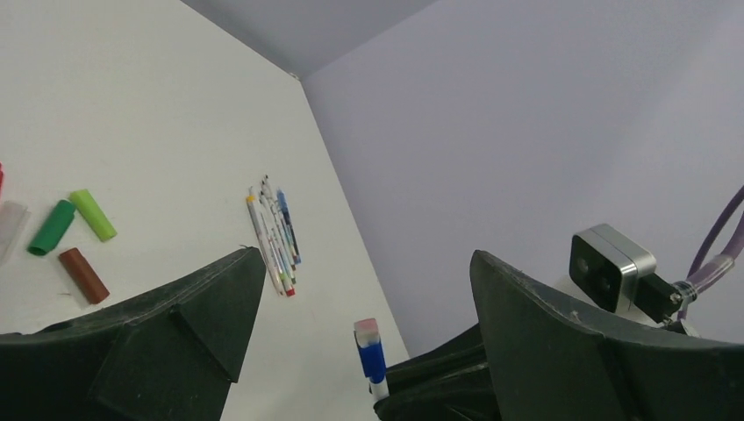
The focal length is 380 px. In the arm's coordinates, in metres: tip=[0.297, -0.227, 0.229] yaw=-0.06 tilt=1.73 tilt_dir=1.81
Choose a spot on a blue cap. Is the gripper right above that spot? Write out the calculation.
Blue cap: pixel (370, 355)
Going straight down, the gripper lands at: (18, 411)
Error right in the image: about 0.060 m
Error up in the image: about 0.007 m
Image right, in the arm's axes = (cos(yaw), sin(yaw)) = (cos(-0.06), sin(-0.06)) = (0.998, -0.060)
Image up, in the arm's axes = (-sin(yaw), cos(yaw)) = (0.060, 0.998)
Move = error right * image right + error up * image up = 0.060 * (0.998, -0.060) + 0.007 * (0.060, 0.998) = (0.060, 0.003) m
Goal = tip + move = (0.297, -0.227) + (0.060, 0.003) = (0.357, -0.224) m
Length of the move = sqrt(0.060^2 + 0.003^2) = 0.060 m
Lined up (within 0.02 m)? 0.060 >= 0.02, so no
